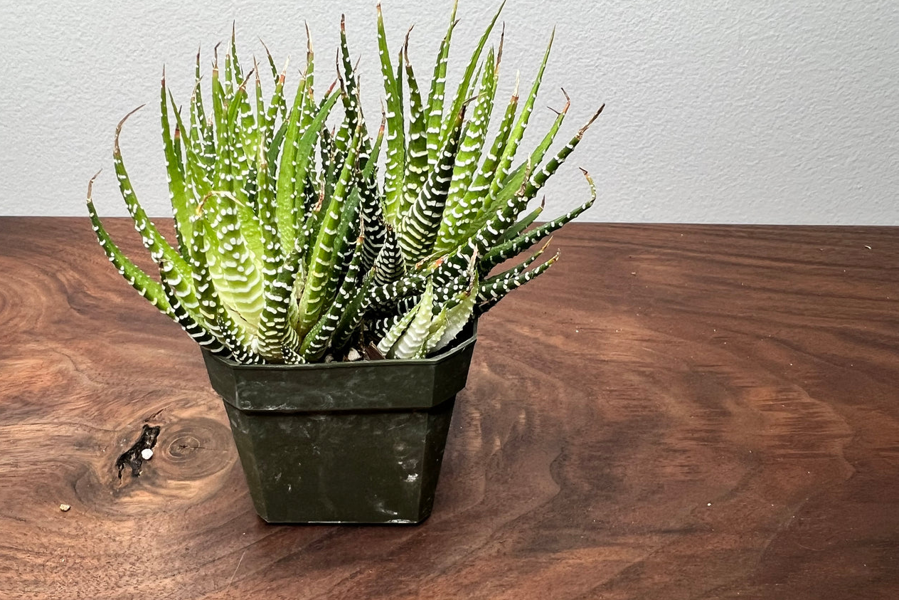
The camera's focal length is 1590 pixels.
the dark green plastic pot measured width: 0.07 meters.
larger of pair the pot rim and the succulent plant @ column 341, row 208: The succulent plant.
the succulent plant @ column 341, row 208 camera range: 0.51 meters.
